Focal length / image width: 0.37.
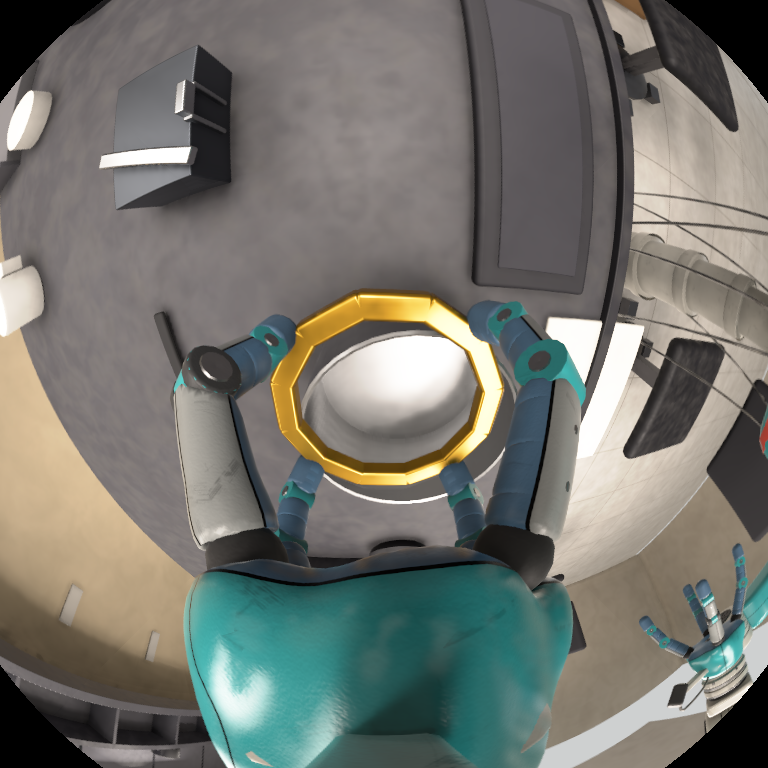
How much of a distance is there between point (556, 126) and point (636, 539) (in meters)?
5.688

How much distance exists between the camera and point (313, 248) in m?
0.235

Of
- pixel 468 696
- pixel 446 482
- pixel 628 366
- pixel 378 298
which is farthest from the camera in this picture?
pixel 628 366

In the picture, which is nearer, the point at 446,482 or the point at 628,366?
the point at 446,482

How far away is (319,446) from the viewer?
134 mm

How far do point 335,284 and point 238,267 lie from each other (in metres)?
0.100

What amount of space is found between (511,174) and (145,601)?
290.3 centimetres

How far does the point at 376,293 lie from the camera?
0.313 ft

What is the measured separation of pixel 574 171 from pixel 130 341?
0.536 metres

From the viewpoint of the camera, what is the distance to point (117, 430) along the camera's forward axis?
347 millimetres

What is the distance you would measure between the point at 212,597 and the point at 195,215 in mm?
310

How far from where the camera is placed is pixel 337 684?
0.059 feet

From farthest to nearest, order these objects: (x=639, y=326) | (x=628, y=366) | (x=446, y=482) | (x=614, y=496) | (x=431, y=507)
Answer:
1. (x=614, y=496)
2. (x=431, y=507)
3. (x=628, y=366)
4. (x=639, y=326)
5. (x=446, y=482)

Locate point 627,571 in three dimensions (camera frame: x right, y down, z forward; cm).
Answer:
(494.9, 381.1, 340.6)

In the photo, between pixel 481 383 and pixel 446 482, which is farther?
pixel 446 482

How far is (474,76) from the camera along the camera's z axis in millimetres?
135

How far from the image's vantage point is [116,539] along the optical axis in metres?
1.166

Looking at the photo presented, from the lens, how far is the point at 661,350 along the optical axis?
1141 mm

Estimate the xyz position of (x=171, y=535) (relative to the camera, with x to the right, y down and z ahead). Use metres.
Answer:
(-0.567, 0.404, 0.541)

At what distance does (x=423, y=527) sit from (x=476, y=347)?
464 millimetres

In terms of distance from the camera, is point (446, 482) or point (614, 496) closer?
point (446, 482)

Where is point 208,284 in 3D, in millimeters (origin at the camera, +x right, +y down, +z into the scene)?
(-180, -102, 244)

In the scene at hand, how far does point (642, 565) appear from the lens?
3371mm
